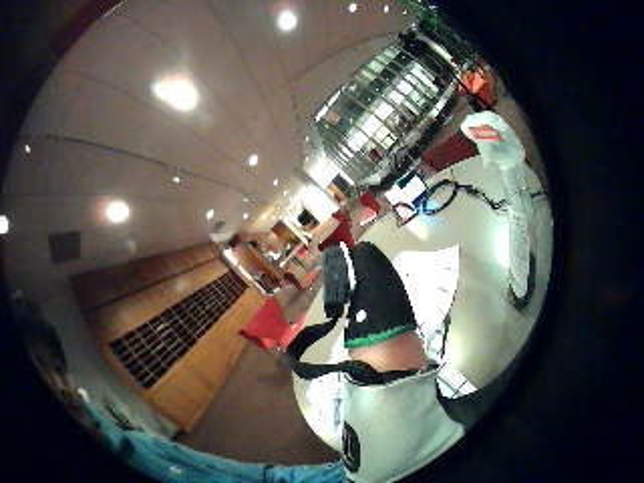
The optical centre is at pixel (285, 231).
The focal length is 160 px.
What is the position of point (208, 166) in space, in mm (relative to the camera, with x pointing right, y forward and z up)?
(-1265, 2274, 1065)

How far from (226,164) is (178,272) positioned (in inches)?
104.57

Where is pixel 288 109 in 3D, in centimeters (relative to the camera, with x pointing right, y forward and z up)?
(5.8, 246.1, 228.6)

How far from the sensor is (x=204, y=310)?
9.952 ft

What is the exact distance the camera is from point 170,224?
8.462 ft

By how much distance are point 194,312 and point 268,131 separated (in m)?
4.029

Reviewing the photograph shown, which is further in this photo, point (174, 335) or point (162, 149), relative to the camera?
point (174, 335)

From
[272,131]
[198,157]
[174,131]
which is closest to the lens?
[174,131]

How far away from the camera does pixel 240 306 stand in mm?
3828

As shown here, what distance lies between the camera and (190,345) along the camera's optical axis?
7.174 ft

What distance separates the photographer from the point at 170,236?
2.840m

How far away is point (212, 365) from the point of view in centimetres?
208.1

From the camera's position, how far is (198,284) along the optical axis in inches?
132.39

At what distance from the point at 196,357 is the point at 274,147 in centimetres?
452.6

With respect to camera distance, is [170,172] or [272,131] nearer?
[170,172]

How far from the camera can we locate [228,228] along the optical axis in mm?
4768

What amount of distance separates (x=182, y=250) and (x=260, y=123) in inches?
141.69

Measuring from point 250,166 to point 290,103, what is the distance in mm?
1523

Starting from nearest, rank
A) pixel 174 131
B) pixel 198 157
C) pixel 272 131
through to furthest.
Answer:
pixel 174 131 < pixel 198 157 < pixel 272 131

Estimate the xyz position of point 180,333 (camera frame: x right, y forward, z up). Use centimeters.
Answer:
(-199.1, 222.3, -193.7)

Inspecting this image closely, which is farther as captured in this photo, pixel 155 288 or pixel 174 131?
pixel 155 288

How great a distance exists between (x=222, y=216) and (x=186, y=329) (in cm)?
283.4

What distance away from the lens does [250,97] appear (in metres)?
1.712
